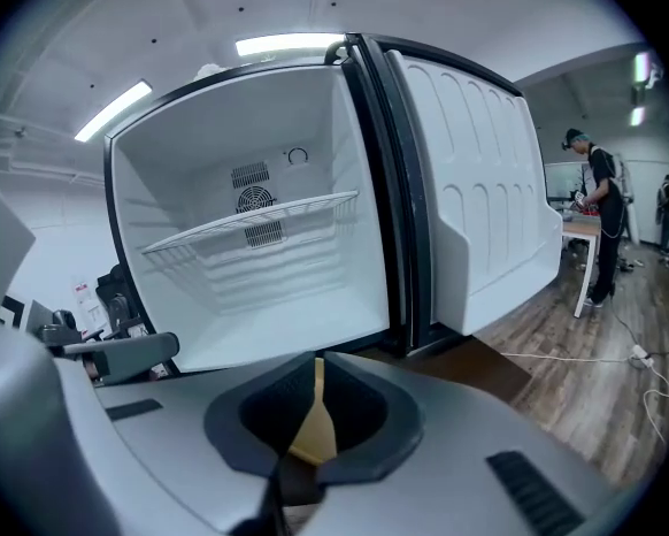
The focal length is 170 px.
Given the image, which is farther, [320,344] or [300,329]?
[300,329]

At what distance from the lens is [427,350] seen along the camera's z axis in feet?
0.882

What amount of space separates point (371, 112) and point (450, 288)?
0.234m

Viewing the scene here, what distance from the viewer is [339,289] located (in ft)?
1.443

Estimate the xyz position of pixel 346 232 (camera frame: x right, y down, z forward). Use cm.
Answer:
(2.5, -7.1, 34.8)

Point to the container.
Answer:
(314, 434)

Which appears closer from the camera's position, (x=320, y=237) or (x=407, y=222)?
(x=407, y=222)

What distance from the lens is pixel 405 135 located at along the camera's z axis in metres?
0.160

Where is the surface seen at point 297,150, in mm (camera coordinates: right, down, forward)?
(-88, -289, 371)

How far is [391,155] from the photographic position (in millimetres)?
175

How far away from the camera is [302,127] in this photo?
1.003 ft

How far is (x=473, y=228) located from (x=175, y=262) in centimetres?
52.9

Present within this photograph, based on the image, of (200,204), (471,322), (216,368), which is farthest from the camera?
(200,204)

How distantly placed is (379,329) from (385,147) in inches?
10.40

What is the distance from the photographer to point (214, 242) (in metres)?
0.373

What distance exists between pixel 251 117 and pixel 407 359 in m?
0.502

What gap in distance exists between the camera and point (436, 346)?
27.0 cm

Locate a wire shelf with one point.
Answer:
[247, 220]

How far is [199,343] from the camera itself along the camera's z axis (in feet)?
0.906
